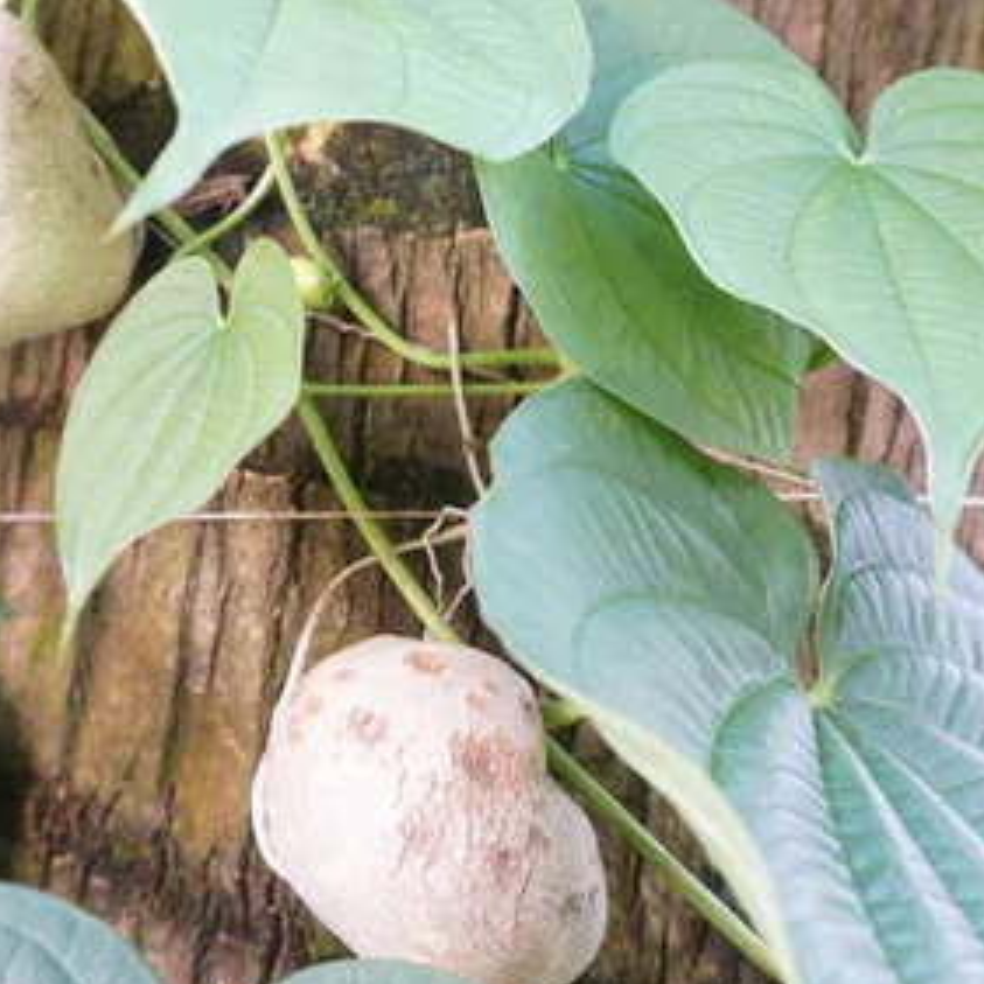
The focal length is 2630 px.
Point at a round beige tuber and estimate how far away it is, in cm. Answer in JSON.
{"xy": [432, 817], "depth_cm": 50.7}
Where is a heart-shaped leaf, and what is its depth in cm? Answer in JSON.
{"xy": [302, 22], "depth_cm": 47.1}
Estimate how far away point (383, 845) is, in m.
0.507
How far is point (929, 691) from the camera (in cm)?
51.2
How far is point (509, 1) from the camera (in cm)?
51.6
